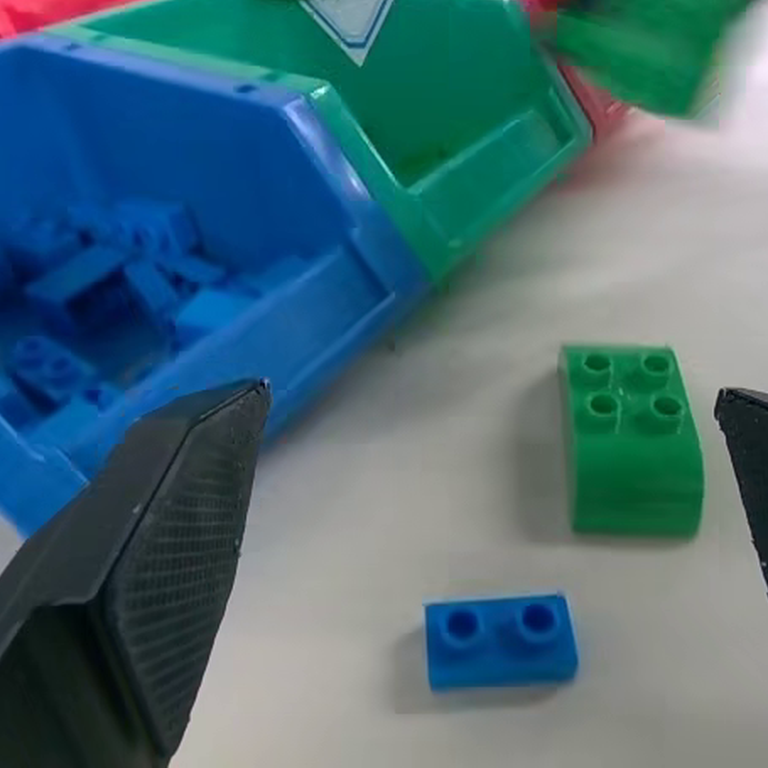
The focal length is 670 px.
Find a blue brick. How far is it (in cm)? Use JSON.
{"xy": [500, 642], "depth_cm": 14.1}
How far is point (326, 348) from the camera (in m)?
0.18
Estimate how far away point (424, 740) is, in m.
0.14
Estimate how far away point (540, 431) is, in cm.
20.2
